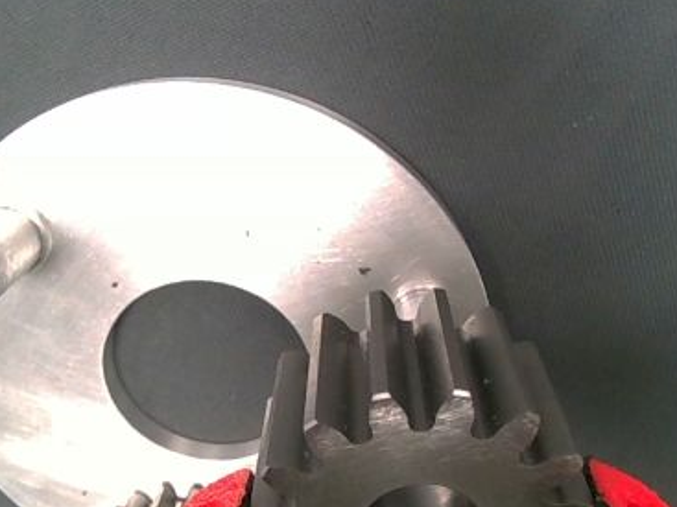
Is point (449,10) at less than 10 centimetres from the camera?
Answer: No.
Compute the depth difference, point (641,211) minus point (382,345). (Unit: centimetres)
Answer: 7.1
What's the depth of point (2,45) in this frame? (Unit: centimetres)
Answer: 14.9
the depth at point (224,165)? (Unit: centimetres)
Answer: 14.9
